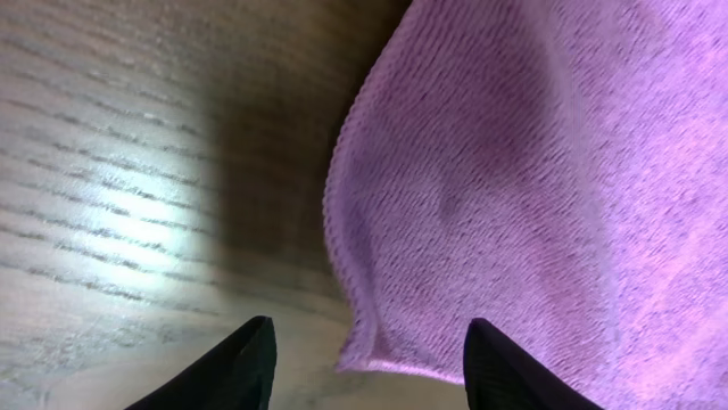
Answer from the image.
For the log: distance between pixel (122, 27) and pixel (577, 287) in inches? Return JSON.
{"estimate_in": 6.9}
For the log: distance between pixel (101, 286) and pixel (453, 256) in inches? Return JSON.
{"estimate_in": 4.3}
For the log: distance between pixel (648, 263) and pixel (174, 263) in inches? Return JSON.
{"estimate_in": 7.5}
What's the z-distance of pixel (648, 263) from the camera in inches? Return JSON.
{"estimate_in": 6.4}
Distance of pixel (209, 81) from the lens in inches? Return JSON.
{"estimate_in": 3.7}
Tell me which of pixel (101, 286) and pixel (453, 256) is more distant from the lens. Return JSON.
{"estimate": "pixel (453, 256)"}
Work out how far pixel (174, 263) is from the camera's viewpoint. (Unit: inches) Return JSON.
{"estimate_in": 4.2}
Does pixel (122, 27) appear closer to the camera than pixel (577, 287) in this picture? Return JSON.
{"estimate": true}
